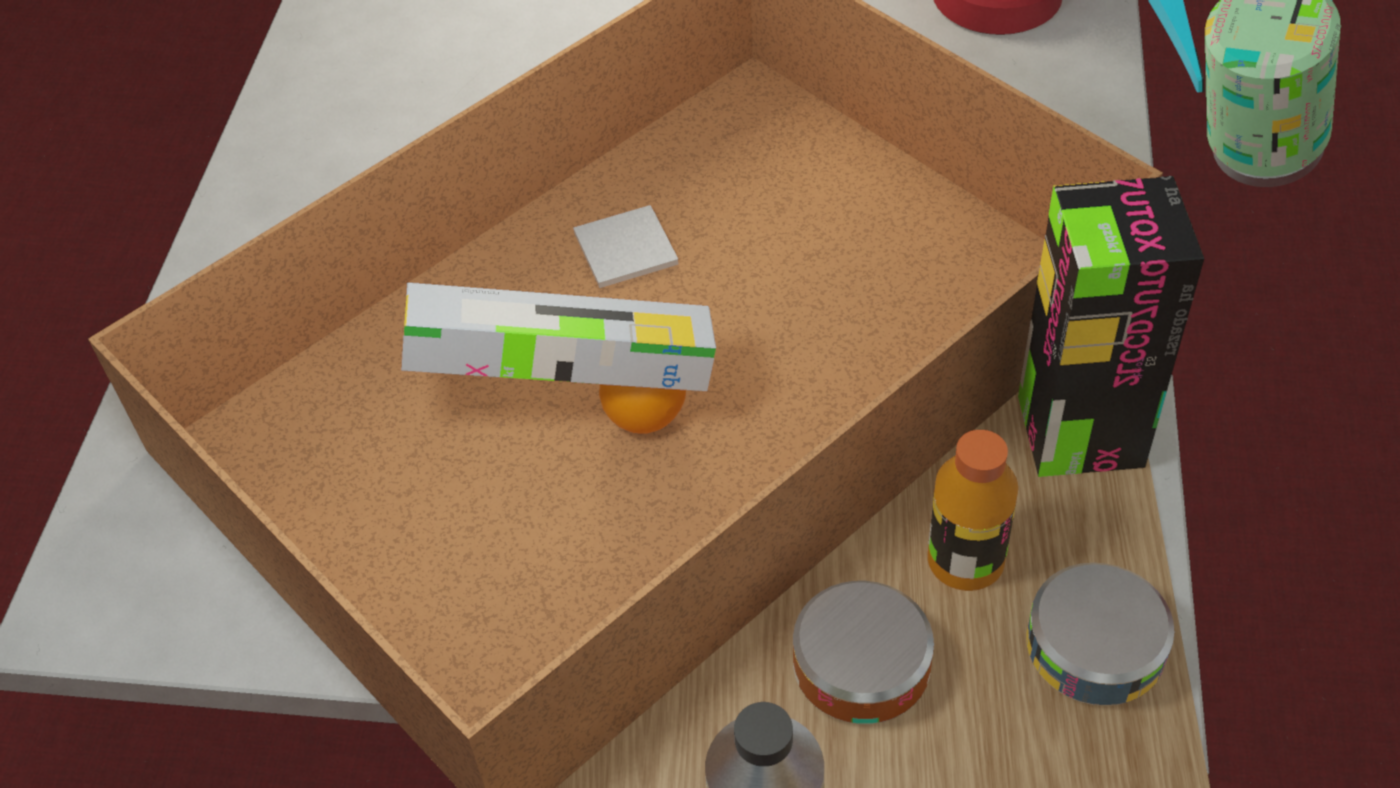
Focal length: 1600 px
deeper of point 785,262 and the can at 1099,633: Point 785,262.
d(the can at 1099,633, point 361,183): 583 mm.
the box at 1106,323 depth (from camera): 958 mm.
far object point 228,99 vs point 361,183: Point 228,99.
